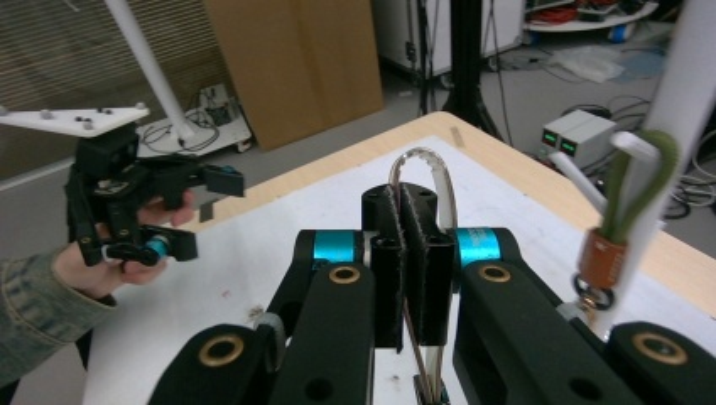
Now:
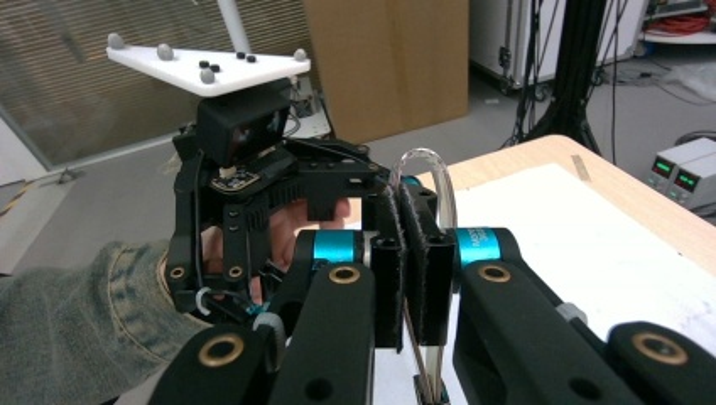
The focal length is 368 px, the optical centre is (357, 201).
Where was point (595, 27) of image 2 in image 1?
[477, 18]
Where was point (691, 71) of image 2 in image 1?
[568, 55]
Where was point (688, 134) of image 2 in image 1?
[569, 108]
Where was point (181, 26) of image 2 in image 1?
[73, 38]
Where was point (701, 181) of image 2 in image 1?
[578, 146]
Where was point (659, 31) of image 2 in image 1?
[540, 21]
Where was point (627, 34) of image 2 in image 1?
[512, 26]
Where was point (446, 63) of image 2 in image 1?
[357, 60]
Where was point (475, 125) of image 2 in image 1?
[391, 117]
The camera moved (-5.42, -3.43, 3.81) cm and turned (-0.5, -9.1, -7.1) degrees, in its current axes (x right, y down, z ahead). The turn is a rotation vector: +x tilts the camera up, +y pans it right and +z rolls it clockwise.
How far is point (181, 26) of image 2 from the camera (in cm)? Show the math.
In image 1: (73, 38)
Lens distortion: small
Corrected for the turn = (73, 38) rotated by (0.5, 9.1, 7.1) degrees = (175, 22)
Disparity in x = 175 - 181 = -6 px, too small to triangulate
Estimated depth ≈ 206.4 cm
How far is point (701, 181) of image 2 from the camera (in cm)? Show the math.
In image 1: (578, 146)
Lens distortion: small
Corrected for the turn = (578, 146) rotated by (0.5, 9.1, 7.1) degrees = (673, 171)
Disparity in x = 673 - 701 = -28 px
Pixels from centre = 673 - 357 = 316 px
Depth = (focal length × move right - pixels from centre × move ahead) / disparity = (368 × (-5.42) - 316 × 3.81) / (-28) = (-1994.56 - 1203.96) / (-28) = -3198.52 / (-28) = 114.2 cm
